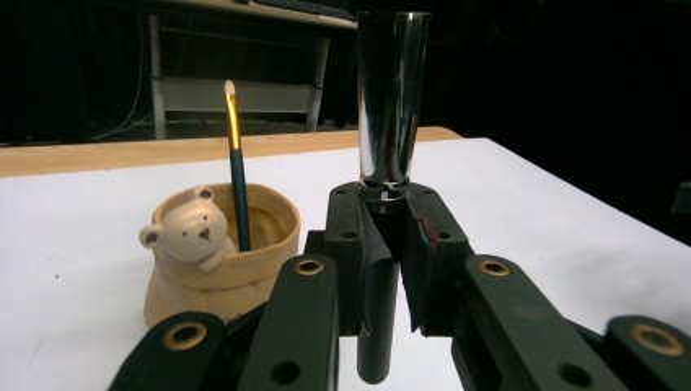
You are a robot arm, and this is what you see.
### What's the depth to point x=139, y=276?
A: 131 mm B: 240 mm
B: 240 mm

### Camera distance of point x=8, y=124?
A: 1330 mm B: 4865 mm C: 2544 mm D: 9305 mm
A: 1330 mm

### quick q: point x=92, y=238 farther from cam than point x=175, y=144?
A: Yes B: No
B: No

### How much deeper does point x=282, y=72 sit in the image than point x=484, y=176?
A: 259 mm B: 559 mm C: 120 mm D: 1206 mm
D: 1206 mm

